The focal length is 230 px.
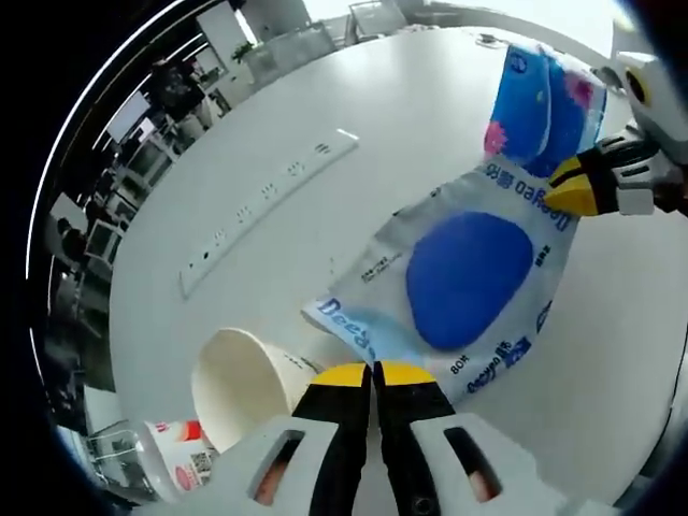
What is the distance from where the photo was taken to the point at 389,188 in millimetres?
204

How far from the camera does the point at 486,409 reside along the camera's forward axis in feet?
0.38

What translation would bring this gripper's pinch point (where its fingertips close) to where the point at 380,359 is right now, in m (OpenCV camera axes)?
(0.010, 0.005, 0.003)

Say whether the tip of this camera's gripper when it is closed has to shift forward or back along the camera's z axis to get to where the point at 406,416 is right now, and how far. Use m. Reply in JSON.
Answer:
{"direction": "back", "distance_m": 0.063}

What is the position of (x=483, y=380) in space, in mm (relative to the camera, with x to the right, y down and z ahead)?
(74, 73, 118)

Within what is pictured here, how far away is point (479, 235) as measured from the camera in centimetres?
15.0

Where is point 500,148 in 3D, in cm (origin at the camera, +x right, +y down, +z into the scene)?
(13.3, -11.6, 17.7)

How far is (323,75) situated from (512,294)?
60.1 cm

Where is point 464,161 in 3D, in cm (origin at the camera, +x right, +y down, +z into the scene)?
(9.9, -10.4, 19.9)

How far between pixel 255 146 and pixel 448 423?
0.42m

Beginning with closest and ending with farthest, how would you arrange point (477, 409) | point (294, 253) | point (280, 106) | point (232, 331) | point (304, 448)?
point (304, 448) → point (232, 331) → point (477, 409) → point (294, 253) → point (280, 106)

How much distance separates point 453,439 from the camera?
0.05m

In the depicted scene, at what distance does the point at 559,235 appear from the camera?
13.1cm

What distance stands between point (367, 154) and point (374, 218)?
3.61 inches

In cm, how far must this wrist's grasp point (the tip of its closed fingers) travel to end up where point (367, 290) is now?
3.7

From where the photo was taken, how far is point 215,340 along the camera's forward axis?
9.2 cm

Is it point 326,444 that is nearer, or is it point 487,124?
point 326,444

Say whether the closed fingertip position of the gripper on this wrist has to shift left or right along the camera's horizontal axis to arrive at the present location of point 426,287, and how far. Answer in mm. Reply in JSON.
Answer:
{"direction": "right", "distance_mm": 39}

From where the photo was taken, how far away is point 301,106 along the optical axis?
341 mm

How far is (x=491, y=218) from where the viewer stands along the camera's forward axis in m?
0.15

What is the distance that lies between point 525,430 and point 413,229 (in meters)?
0.17

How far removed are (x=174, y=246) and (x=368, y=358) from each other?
0.36m

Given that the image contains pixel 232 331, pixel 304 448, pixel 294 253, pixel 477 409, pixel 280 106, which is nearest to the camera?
pixel 304 448

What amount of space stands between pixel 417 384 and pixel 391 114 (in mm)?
309

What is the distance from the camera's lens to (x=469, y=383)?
0.388 feet

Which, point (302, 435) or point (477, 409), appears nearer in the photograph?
point (302, 435)

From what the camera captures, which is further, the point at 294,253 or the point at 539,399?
the point at 294,253
